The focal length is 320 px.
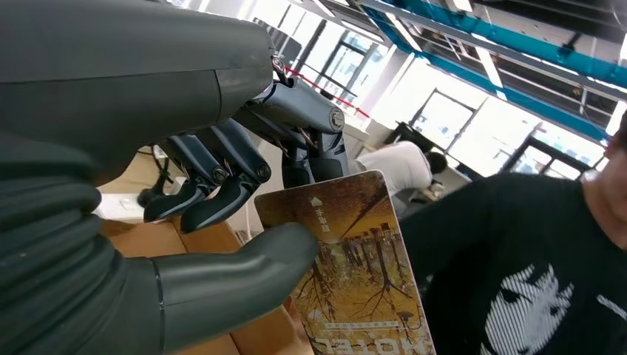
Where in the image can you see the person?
(517, 259)

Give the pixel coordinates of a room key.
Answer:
(356, 267)

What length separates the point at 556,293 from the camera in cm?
45.1
